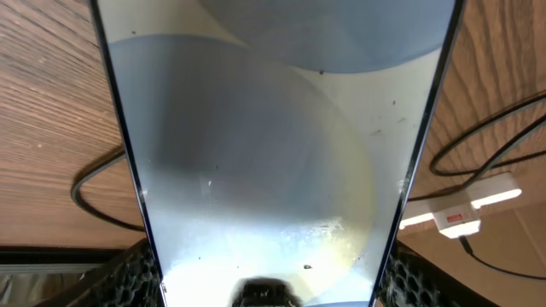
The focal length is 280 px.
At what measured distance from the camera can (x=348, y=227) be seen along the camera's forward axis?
8.1cm

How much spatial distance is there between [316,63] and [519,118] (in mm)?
244

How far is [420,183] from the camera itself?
33.5 centimetres

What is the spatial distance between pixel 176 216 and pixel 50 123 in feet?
0.35

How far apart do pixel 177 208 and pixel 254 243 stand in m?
0.03

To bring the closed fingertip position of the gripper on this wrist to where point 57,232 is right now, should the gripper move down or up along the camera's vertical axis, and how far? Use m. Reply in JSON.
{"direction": "down", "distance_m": 0.048}

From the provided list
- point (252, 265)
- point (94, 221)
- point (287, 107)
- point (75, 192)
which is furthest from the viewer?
point (94, 221)

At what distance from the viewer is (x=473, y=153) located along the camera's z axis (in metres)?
0.27

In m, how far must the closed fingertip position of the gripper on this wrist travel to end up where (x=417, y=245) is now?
0.77

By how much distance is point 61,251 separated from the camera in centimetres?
33.7

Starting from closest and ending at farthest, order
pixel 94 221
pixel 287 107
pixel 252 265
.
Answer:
pixel 287 107
pixel 252 265
pixel 94 221

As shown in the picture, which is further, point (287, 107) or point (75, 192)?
point (75, 192)

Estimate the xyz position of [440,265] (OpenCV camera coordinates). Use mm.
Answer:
(420, 281, 691)

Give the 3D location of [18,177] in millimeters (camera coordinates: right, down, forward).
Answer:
(-165, 15, 177)

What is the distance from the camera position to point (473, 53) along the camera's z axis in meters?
0.14

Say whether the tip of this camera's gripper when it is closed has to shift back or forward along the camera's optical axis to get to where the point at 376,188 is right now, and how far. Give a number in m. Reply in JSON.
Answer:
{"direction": "back", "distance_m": 0.019}

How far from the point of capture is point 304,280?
91mm

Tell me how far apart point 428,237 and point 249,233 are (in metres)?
0.79

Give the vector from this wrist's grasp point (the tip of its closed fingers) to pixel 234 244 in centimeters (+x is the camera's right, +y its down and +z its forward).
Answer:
(-1.1, -0.6, -1.1)

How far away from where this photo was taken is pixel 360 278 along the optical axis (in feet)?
0.30

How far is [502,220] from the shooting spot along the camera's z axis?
649 mm

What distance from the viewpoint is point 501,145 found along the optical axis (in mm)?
265

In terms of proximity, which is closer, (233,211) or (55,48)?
(233,211)

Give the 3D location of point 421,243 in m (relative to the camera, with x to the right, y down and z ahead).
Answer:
(0.392, 0.237, 0.727)

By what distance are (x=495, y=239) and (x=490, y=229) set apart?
22mm

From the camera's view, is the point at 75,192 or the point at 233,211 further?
the point at 75,192

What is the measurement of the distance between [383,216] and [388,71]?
4.1 centimetres
